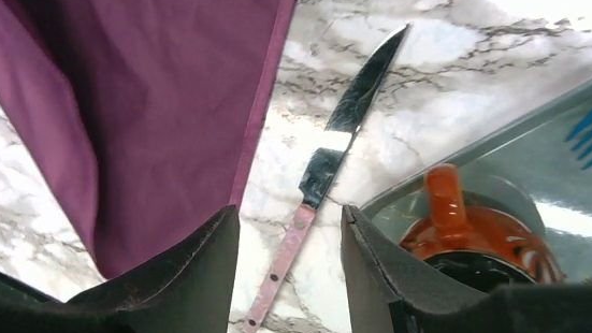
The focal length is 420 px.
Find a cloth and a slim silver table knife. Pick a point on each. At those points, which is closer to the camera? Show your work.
Cloth: at (125, 23), depth ≈ 27.3 cm
Slim silver table knife: at (347, 117), depth ≈ 24.1 cm
Depths: 24.1 < 27.3
Closer to the camera: slim silver table knife
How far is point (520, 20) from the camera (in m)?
0.198
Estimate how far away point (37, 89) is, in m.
0.317
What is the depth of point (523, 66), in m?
0.203
